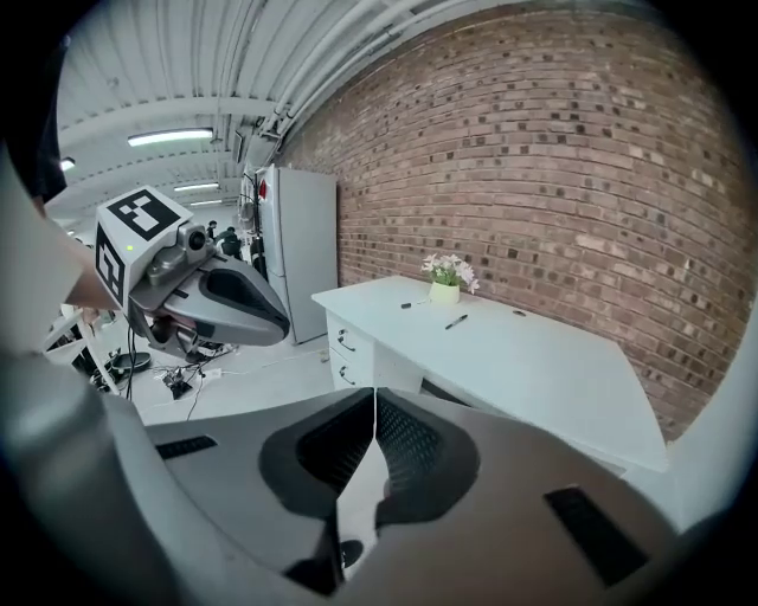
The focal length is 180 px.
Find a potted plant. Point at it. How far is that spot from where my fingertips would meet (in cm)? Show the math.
Where the fingertips would meet: at (365, 385), depth ≈ 10.7 cm
Potted plant: at (448, 272), depth ≈ 69.9 cm
Ahead = object depth − fingertip depth = 69.9 − 10.7 = 59.2 cm
Right of the fingertips ≈ 29.8 cm
Down from the fingertips ≈ -17.0 cm
Total distance = √(ahead² + right² + down²) = √(59.2² + 29.8² + (-17.0)²) = 68.4 cm
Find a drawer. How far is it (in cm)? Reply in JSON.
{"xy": [348, 341], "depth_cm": 74.6}
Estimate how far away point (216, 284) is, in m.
0.139
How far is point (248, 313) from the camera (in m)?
0.133
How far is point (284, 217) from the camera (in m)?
1.212
